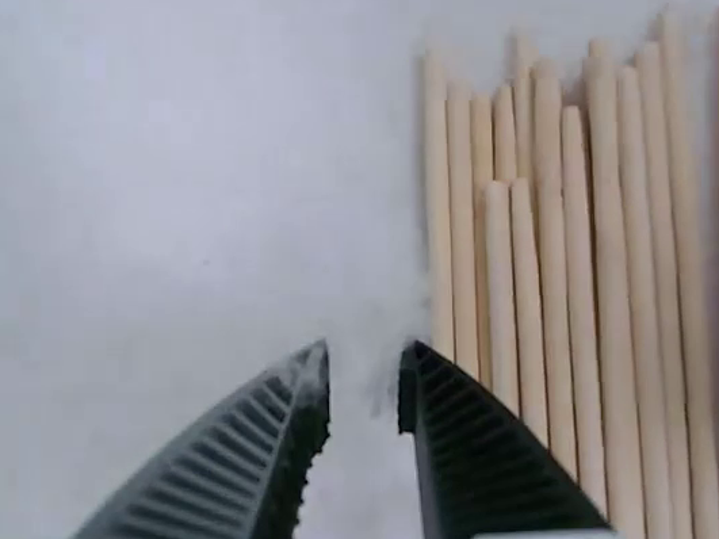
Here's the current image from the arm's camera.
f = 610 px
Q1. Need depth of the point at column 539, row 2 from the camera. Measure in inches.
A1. 5.6 in.

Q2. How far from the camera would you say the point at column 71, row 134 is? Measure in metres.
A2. 0.154 m.

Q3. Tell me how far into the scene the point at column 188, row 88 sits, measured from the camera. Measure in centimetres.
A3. 15.1 cm.

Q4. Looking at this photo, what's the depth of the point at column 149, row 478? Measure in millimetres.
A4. 95 mm.

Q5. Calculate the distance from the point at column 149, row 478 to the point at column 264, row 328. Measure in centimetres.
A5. 6.6 cm.

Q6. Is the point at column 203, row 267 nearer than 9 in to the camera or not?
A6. Yes.

